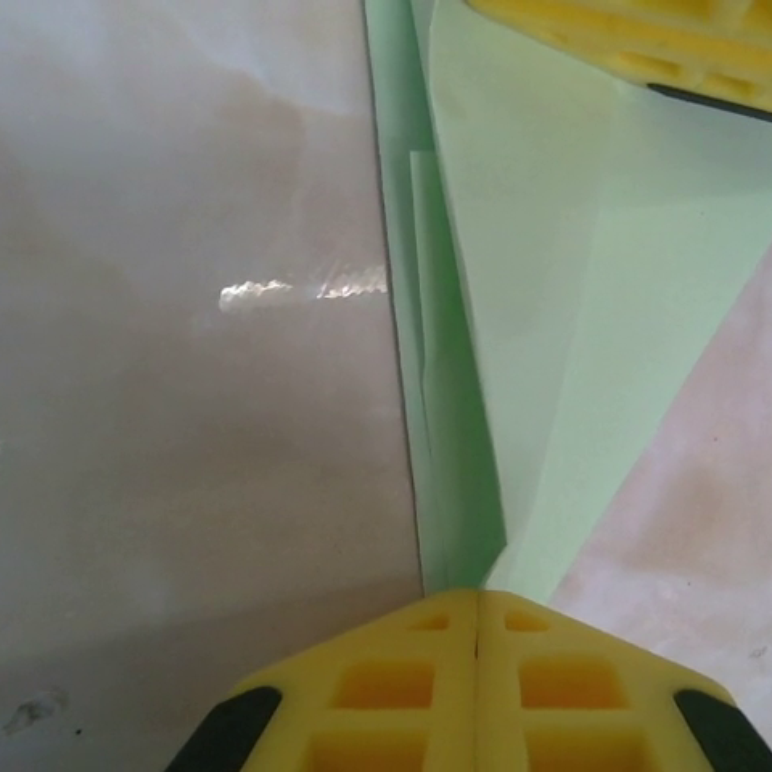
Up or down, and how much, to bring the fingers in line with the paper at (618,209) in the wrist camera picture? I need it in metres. Up: 0.053 meters.
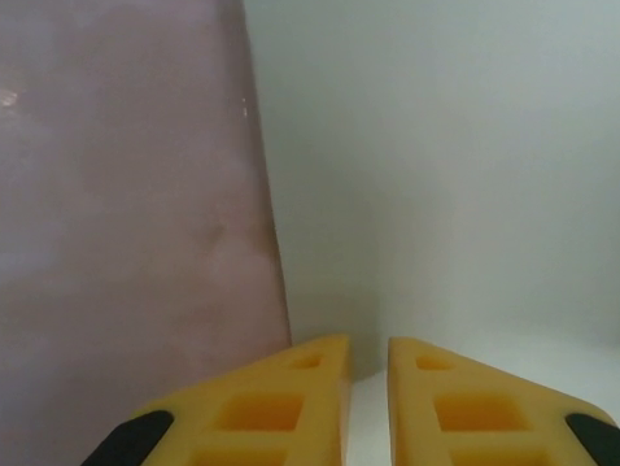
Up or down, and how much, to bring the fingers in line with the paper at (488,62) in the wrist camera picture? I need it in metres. Up: 0.048 meters.
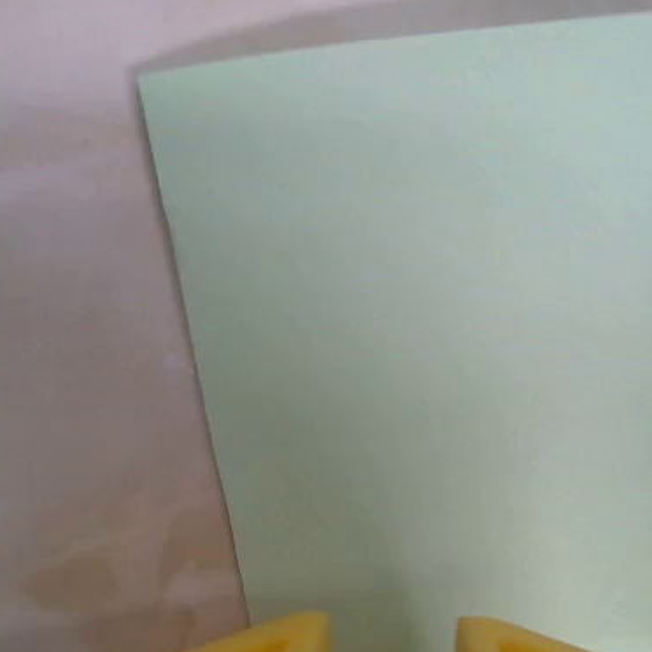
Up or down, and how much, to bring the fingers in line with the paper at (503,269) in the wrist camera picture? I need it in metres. Up: 0.042 meters.
